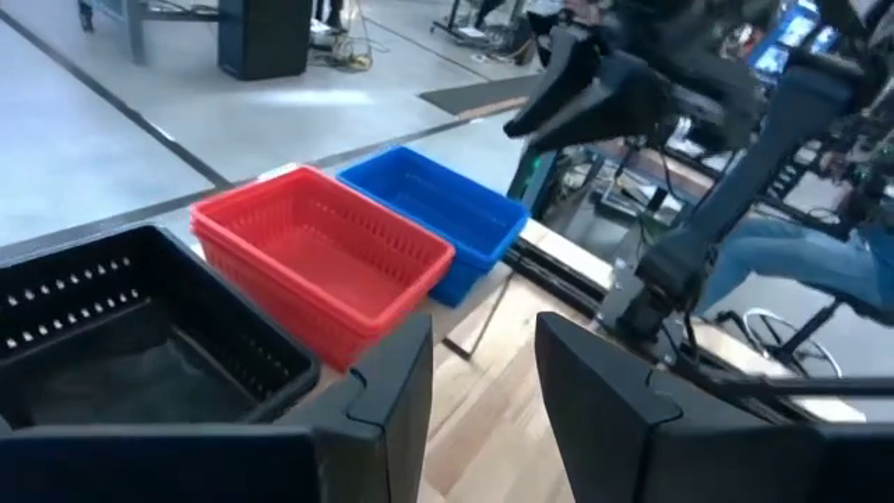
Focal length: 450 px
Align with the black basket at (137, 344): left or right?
left
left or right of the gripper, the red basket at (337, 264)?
left
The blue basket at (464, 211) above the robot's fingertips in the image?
yes
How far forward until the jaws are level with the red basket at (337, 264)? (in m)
0.272 metres
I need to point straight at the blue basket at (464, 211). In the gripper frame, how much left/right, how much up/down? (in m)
right by 0.003 metres; down by 0.064 metres
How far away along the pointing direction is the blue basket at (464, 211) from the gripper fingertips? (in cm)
36.7 centimetres
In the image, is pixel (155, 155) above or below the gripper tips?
above
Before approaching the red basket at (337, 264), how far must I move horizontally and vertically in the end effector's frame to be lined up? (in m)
left by 0.110 metres; down by 0.087 metres
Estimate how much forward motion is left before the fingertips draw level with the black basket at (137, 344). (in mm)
146 millimetres
